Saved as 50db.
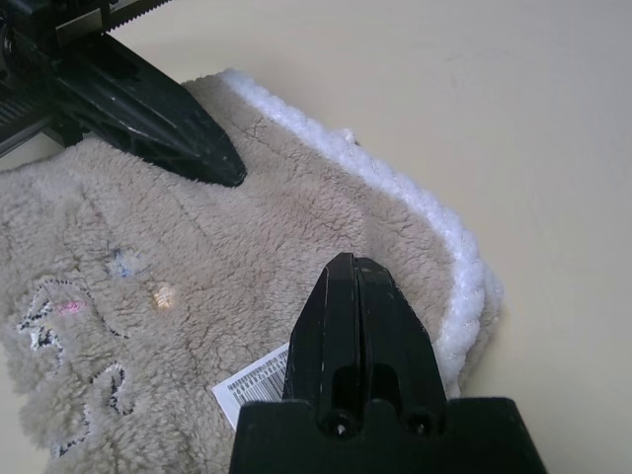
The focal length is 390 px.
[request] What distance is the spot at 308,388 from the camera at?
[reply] around 3.6 inches
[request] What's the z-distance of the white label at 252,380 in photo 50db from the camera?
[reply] around 5.1 inches
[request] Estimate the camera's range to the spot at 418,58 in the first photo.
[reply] around 10.3 inches
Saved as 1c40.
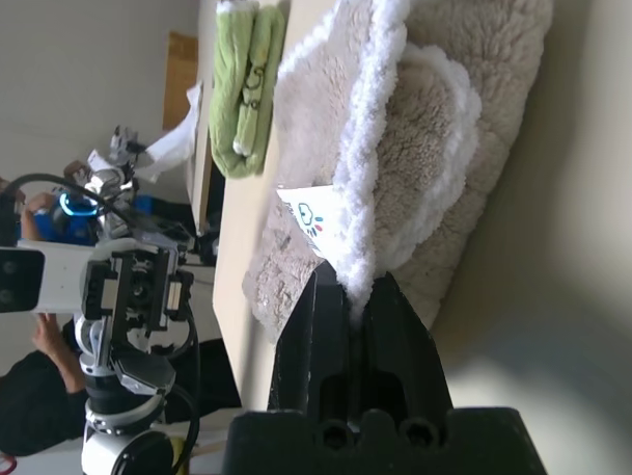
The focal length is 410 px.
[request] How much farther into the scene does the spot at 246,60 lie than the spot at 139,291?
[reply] around 4.6 inches
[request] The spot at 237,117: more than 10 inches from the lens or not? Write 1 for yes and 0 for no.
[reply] 1
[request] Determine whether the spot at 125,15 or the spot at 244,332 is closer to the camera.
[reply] the spot at 244,332
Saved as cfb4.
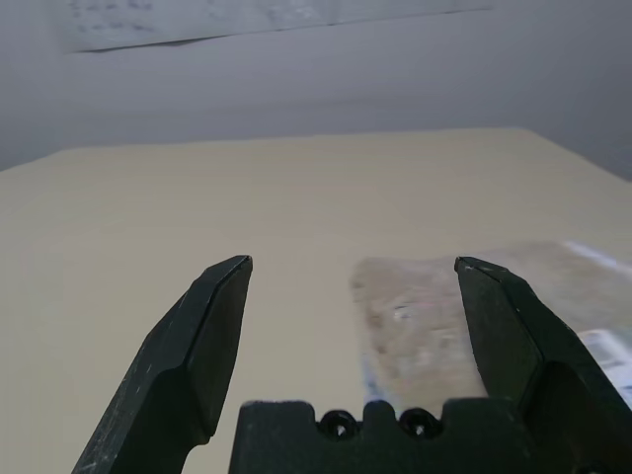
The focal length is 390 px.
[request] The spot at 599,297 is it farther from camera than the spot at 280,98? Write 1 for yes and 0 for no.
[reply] 0
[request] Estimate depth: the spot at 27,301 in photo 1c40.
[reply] around 10.0 inches
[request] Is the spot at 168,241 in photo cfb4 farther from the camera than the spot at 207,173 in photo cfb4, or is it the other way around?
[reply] the spot at 207,173 in photo cfb4
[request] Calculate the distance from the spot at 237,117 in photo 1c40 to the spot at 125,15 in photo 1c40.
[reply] around 68.7 inches
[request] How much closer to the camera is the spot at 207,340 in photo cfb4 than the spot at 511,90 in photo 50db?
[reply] 6.0 inches
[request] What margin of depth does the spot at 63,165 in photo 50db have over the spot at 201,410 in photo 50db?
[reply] around 2.5 inches
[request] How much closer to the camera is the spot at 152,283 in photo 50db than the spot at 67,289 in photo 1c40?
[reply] 4.6 inches
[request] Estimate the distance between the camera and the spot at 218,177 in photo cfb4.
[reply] around 30.0 inches
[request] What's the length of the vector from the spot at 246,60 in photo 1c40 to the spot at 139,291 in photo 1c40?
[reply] around 9.8 inches
